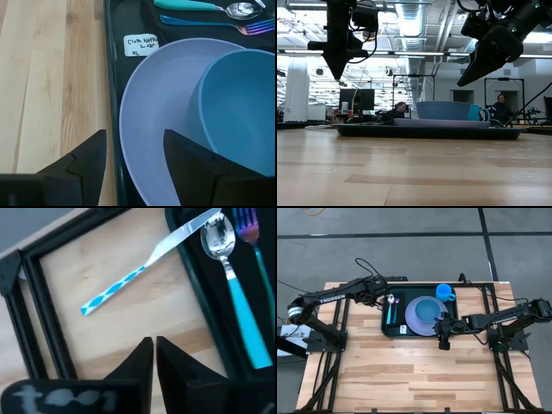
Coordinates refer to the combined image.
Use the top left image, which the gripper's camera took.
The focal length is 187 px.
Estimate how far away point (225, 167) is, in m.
0.06
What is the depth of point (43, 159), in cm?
19.6
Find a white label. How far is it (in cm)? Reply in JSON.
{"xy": [141, 44], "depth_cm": 26.8}
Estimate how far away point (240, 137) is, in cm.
21.7
